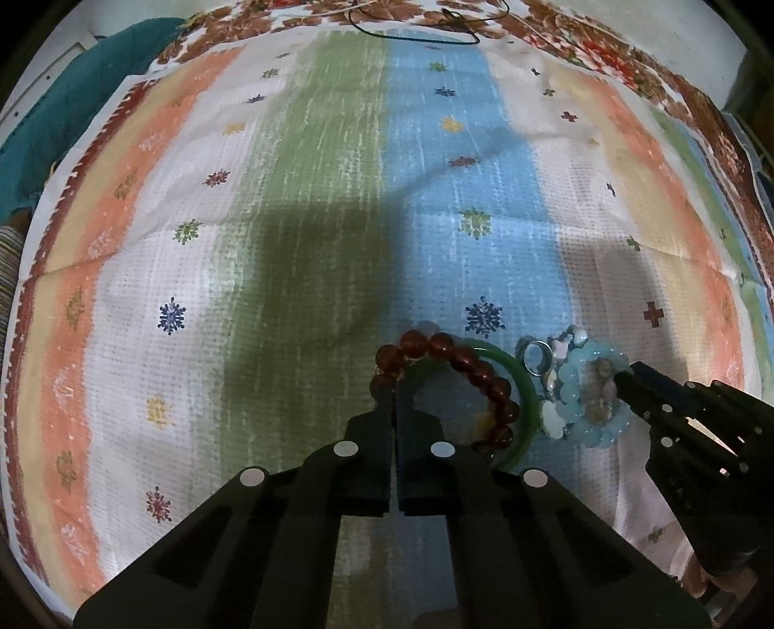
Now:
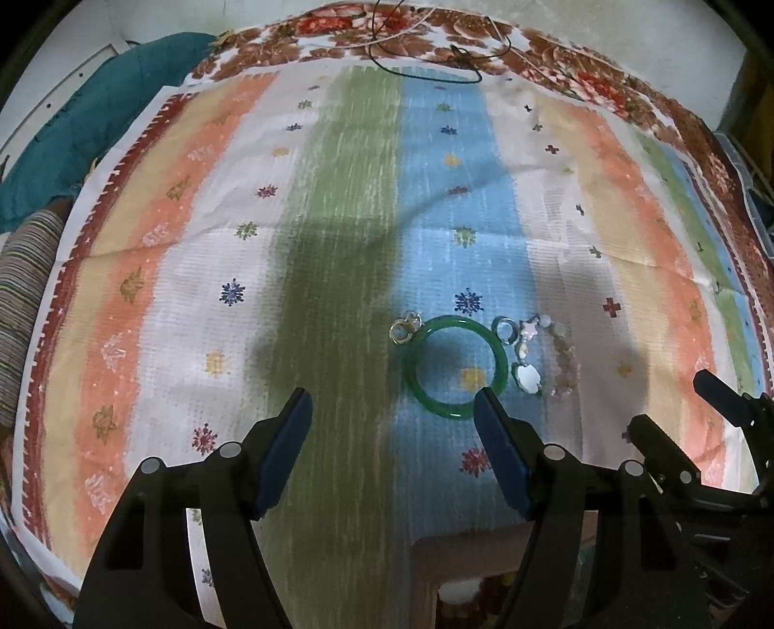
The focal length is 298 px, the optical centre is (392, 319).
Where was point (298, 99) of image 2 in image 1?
[264, 68]
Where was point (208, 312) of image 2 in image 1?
[145, 344]
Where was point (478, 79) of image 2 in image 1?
[475, 41]
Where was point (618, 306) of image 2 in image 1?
[660, 312]
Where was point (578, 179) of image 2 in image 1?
[604, 153]
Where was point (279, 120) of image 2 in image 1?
[239, 92]
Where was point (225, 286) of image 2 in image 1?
[163, 308]
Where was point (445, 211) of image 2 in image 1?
[448, 189]
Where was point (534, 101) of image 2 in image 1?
[542, 64]
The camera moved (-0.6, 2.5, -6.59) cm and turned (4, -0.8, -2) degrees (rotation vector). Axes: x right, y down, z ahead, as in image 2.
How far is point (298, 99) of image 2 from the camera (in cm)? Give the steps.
In image 1: (264, 68)
Lens distortion: too large to triangulate
Depth ≈ 32.5 cm
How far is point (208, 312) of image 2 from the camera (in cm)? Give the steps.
In image 1: (145, 344)
Lens distortion: too large to triangulate
Depth ≈ 20.4 cm
